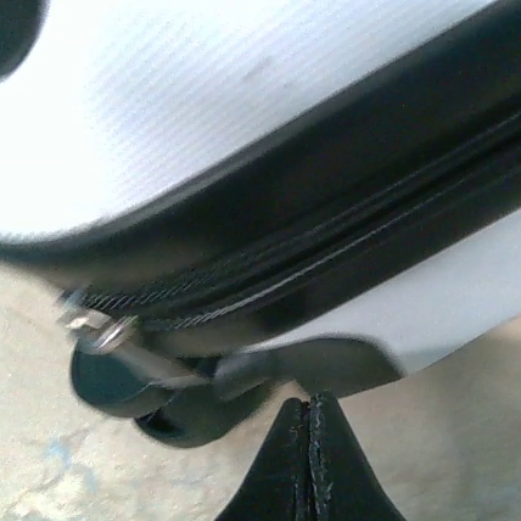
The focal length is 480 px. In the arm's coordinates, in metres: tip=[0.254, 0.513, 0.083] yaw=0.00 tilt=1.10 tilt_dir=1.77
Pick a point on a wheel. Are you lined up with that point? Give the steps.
Wheel: at (146, 393)
Going straight down, the gripper lands at: (395, 474)
Offset right in the picture: about -0.060 m
Offset up in the picture: about 0.018 m
Picture right, in the arm's axes = (cos(yaw), sin(yaw)) = (cos(0.00), sin(0.00)) = (1.000, 0.000)
Picture up, in the arm's axes = (-sin(yaw), cos(yaw)) = (0.000, 1.000)
Move = offset right * picture right + offset up * picture up = -0.060 * (1.000, 0.000) + 0.018 * (0.000, 1.000) = (-0.060, 0.018) m
New position = tip + move = (0.254, 0.513) + (-0.060, 0.018) = (0.194, 0.531) m
Distance to move = sqrt((-0.060)^2 + 0.018^2) = 0.063 m
Lined up (within 0.02 m)? 0.063 >= 0.02, so no
